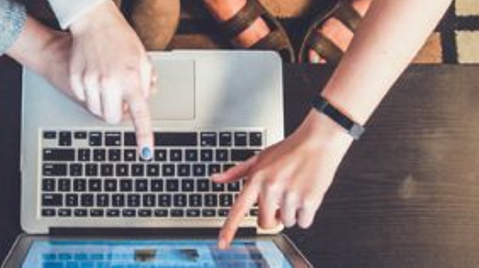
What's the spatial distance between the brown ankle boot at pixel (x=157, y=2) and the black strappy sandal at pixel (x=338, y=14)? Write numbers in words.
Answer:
Thirty centimetres.
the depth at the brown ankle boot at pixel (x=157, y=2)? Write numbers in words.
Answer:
One hundred fifty-six centimetres.
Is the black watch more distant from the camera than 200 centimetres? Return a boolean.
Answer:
False
